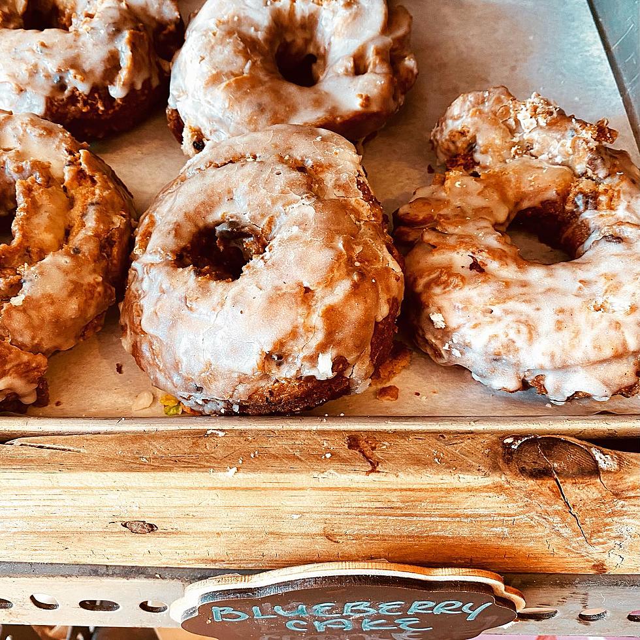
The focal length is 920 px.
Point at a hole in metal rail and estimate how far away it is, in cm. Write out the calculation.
Position in the image: (98, 605)
Endpoints: (78, 603), (119, 606)
Size in pixels = √((119 - 78)² + (606 - 603)²) = 41 px
Physical size ≈ 1.4 cm
Depth = focal length × physical size / size in pixels = 920 × 1.4 / 41 = 31.4 cm
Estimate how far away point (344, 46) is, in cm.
33.3
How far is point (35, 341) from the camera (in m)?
0.280
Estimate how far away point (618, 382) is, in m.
0.272
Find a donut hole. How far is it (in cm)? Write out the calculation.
Position in the image: (221, 251)
Endpoints: (176, 261), (265, 241)
Size in pixels = √((265 - 176)² + (261 - 241)²) = 91 px
Physical size ≈ 2.9 cm
Depth = focal length × physical size / size in pixels = 920 × 2.9 / 91 = 29.3 cm
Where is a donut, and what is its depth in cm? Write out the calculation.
Position in the image: (264, 277)
Endpoints: (193, 409), (336, 134)
Size in pixels = √((336 - 193)² + (409 - 134)²) = 310 px
Physical size ≈ 9.1 cm
Depth = focal length × physical size / size in pixels = 920 × 9.1 / 310 = 27.0 cm
